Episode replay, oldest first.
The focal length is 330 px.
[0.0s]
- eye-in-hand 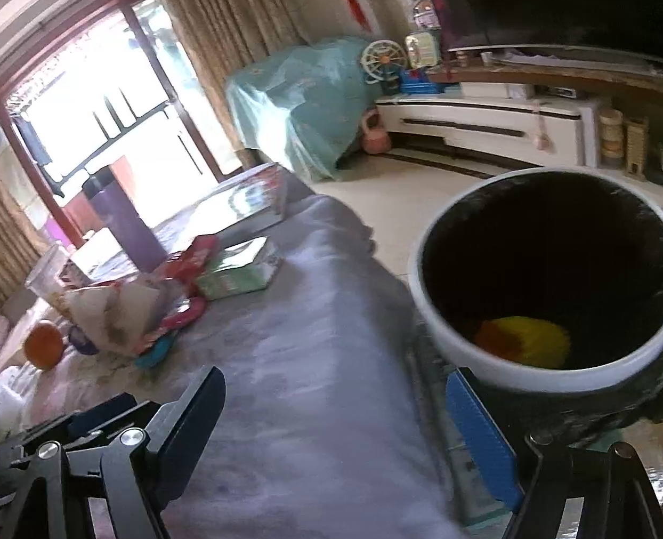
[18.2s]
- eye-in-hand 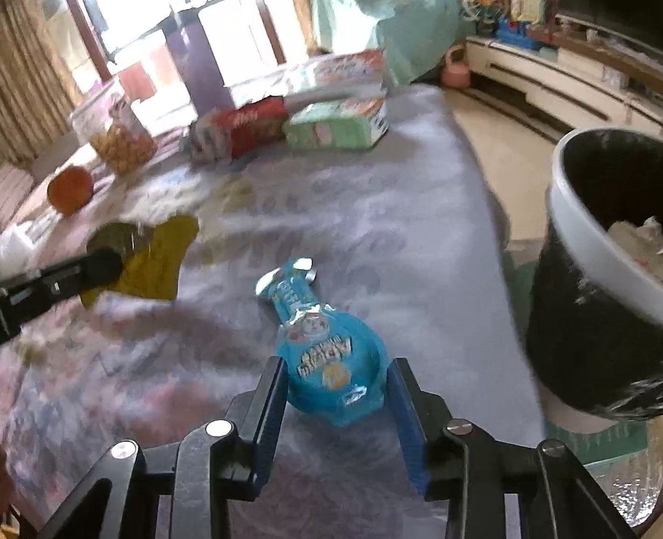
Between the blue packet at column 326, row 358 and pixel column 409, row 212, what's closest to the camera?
blue packet at column 326, row 358
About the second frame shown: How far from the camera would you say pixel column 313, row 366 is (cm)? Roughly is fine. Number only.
12
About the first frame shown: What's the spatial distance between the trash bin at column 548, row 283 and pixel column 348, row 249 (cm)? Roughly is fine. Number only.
20
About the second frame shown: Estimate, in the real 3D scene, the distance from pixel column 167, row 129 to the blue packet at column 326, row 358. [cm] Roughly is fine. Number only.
58
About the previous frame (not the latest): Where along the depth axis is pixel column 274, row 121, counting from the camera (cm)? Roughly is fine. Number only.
171
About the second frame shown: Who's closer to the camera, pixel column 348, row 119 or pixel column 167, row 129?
pixel column 348, row 119
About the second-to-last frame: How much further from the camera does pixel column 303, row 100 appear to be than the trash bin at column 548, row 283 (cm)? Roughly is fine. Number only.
131
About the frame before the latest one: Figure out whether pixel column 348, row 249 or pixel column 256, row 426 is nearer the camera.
pixel column 256, row 426
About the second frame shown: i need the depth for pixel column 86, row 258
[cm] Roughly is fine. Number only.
13
